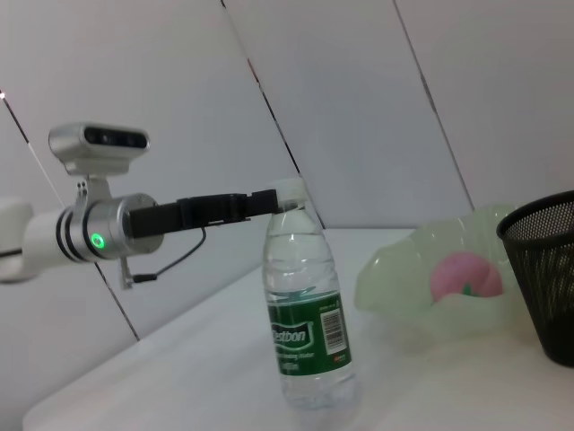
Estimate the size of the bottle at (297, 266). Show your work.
Real size: about 19.5 cm
Opposite edges: (283, 180), (322, 407)
Apparent size = sqrt((322 - 283)^2 + (407 - 180)^2) = 230 px
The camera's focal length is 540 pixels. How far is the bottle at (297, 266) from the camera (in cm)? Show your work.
Distance from the camera = focal length * real size / apparent size = 540 * 19.5 / 230 = 45.8 cm
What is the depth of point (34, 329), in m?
0.855
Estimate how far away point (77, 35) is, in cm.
87.4
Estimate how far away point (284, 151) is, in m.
1.049
